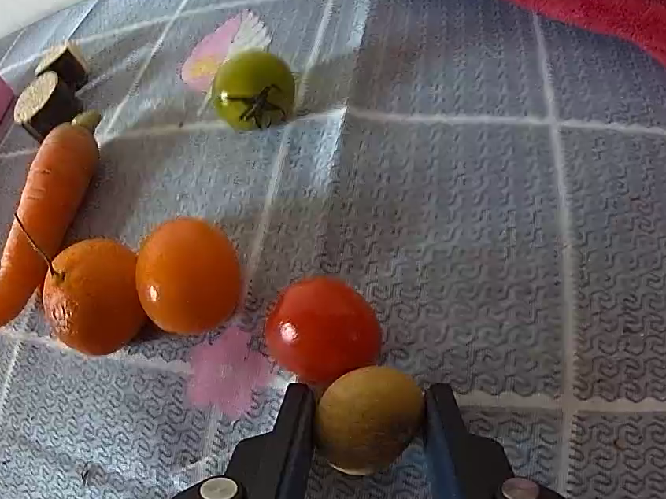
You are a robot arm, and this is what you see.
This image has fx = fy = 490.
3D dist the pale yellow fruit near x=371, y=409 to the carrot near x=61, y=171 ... 165 mm
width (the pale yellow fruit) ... 23 mm
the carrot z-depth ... 174 mm
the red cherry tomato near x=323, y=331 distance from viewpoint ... 120 mm
